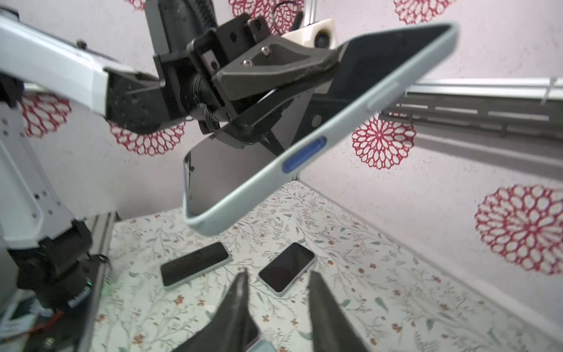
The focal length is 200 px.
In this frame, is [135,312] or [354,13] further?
[354,13]

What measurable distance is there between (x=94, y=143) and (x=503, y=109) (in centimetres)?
98.5

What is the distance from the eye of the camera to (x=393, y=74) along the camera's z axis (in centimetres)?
8.1

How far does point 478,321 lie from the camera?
1.284ft

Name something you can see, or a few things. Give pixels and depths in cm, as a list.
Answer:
- pale blue-grey phone case (304, 158): 7.6 cm

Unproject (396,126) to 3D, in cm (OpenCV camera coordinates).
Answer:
(35.3, -12.8, 59.6)

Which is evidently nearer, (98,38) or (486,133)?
(486,133)

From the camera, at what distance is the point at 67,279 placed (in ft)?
1.135

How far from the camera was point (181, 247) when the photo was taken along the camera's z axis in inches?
20.60

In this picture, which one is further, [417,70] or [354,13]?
[354,13]

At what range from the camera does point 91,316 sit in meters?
0.354

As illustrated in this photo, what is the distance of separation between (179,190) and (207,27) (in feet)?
2.131

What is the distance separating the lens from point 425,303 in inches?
16.50

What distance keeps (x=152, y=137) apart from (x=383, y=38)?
71.7 cm

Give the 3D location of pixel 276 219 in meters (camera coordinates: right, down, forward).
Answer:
(-0.011, 0.152, 0.664)

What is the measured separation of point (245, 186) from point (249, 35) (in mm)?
147

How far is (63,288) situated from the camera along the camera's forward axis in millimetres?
343

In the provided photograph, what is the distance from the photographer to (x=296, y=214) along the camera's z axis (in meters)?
0.695
